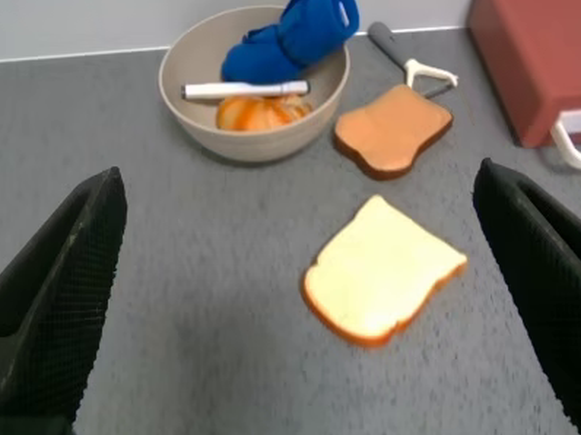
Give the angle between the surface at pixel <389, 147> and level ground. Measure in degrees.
3°
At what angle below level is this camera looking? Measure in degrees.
59°
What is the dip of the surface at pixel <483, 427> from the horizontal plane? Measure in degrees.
0°
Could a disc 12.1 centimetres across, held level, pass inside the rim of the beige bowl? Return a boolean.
True
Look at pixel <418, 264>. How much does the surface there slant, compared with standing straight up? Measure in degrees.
89°
